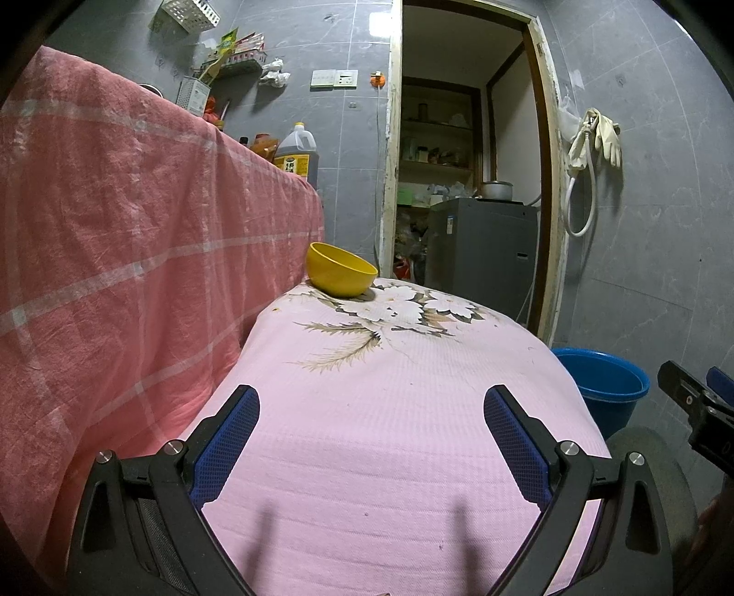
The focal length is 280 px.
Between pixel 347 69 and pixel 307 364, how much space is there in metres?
1.07

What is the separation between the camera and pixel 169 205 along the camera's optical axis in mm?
175

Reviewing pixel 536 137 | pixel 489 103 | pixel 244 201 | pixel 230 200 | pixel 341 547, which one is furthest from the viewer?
pixel 489 103

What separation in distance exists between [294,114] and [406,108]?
1563mm

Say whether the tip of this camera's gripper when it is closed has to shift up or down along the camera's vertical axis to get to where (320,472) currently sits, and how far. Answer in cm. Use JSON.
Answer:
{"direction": "down", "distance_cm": 6.0}

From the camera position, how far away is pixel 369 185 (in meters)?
0.90

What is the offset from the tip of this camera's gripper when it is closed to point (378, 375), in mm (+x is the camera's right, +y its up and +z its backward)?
(10, -27, -128)

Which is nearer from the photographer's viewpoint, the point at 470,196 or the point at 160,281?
the point at 160,281

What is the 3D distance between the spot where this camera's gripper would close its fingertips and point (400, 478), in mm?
66

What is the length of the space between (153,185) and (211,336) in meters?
0.17

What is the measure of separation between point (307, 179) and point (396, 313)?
510 millimetres

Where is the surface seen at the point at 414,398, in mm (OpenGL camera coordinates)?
(38, -73, -223)

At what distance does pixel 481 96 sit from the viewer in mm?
1741

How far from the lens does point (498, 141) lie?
5.518 feet

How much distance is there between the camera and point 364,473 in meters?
0.14

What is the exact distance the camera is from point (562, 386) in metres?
0.27

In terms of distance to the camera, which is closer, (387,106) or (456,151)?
(387,106)

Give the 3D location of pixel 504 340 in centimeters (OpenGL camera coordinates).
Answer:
(21.7, -5.0, -41.0)

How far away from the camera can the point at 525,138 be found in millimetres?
1310

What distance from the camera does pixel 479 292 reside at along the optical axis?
1.35m

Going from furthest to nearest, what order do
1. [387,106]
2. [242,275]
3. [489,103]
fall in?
1. [489,103]
2. [387,106]
3. [242,275]

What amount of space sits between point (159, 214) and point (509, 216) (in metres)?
1.47

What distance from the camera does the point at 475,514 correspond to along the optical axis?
0.373 ft

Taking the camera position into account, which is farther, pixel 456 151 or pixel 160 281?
pixel 456 151

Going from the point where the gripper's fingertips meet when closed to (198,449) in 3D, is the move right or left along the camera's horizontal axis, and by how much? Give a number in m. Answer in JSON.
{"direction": "left", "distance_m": 0.051}

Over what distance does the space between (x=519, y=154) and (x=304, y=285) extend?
1710 mm

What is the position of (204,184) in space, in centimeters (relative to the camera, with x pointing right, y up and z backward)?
(-15.9, 12.1, -22.2)
